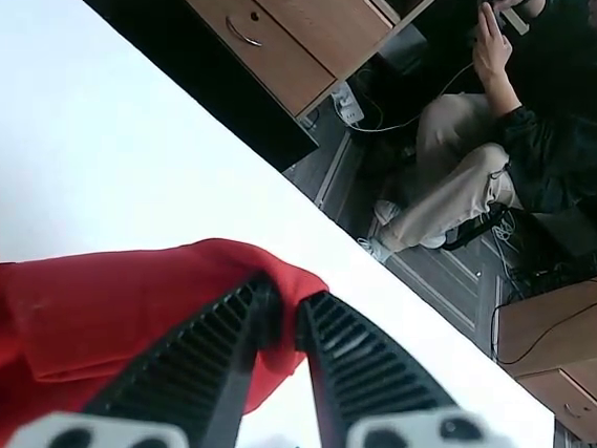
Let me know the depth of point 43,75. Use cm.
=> 35
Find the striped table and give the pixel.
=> striped table not found
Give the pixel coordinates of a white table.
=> 103,146
